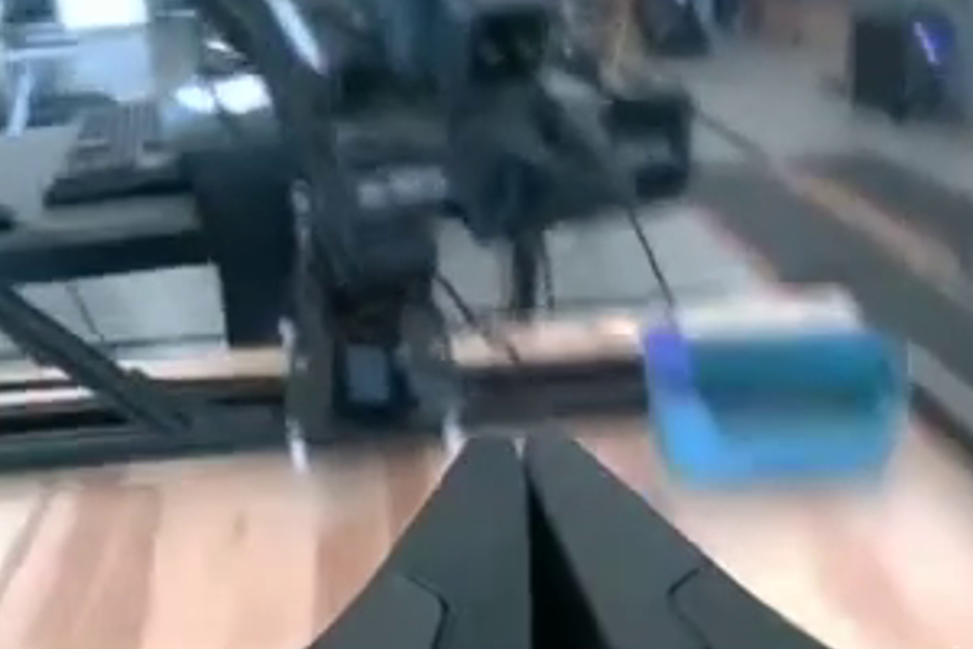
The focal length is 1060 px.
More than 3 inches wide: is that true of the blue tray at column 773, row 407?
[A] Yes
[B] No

A

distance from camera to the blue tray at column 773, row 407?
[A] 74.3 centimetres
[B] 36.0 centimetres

A

